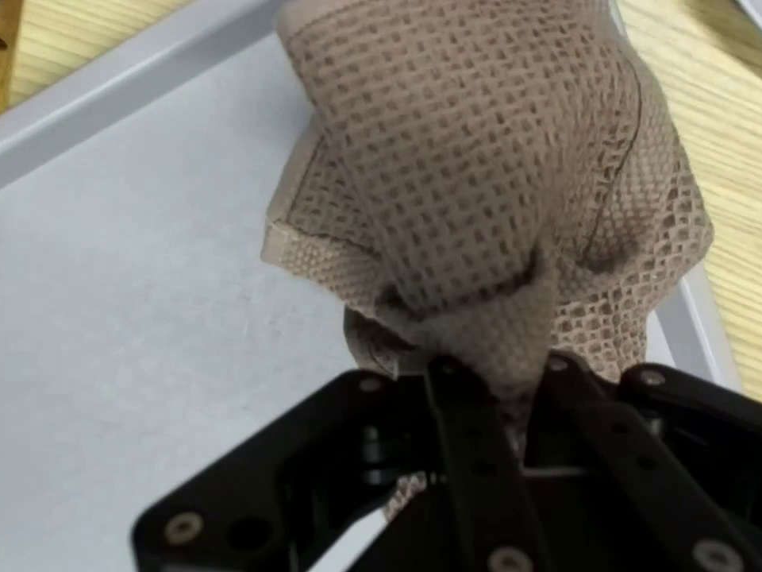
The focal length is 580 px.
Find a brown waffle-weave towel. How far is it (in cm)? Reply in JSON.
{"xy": [489, 211], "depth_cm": 12.8}
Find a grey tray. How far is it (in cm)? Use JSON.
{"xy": [86, 342], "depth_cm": 25.2}
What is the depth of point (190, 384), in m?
0.262
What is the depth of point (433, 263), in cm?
13.1
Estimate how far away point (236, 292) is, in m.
0.250
